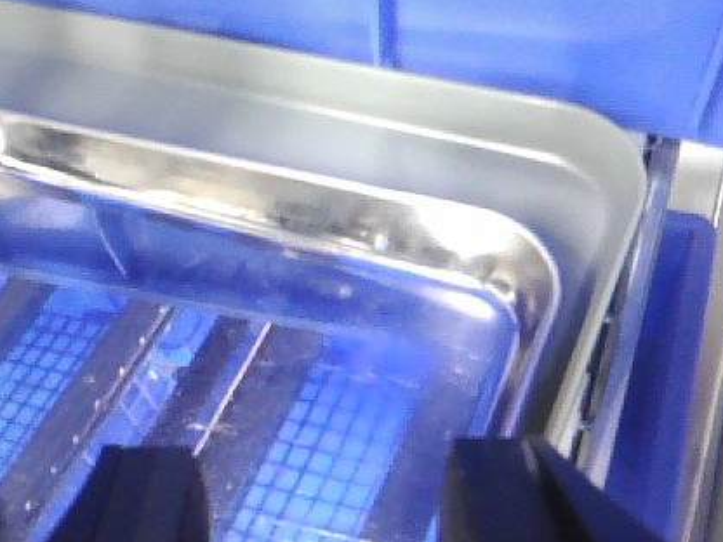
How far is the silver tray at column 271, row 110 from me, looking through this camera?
29.9 centimeters
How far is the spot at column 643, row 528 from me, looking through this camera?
9.2 centimeters
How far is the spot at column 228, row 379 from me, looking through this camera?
27.7 centimeters
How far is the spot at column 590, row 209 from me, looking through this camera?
26.0 centimeters
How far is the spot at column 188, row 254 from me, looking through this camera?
31.5 centimeters
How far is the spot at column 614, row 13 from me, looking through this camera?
24.5 centimeters
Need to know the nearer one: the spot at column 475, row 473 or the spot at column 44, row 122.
The spot at column 475, row 473
